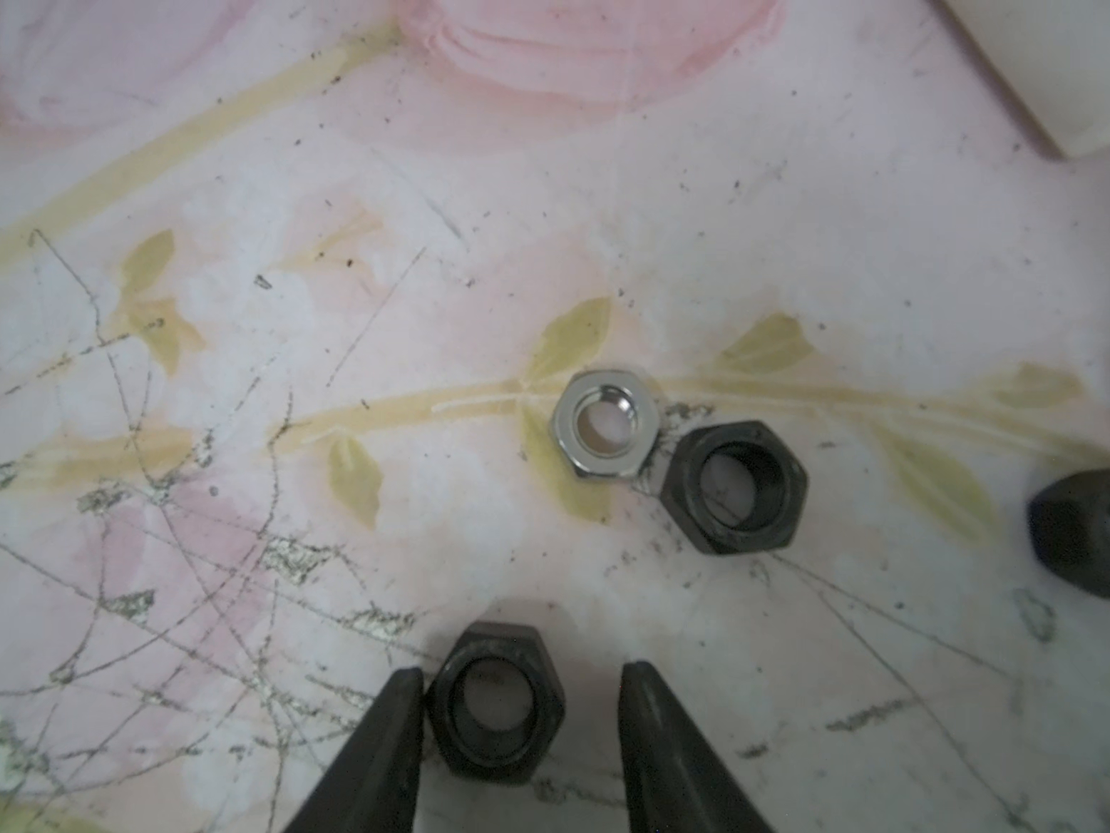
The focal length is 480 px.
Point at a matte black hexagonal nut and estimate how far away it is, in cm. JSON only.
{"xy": [482, 753], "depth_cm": 8.8}
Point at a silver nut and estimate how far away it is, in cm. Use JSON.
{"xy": [605, 456], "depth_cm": 9.9}
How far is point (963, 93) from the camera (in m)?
0.122
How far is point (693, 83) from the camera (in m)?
0.128
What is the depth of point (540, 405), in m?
0.112
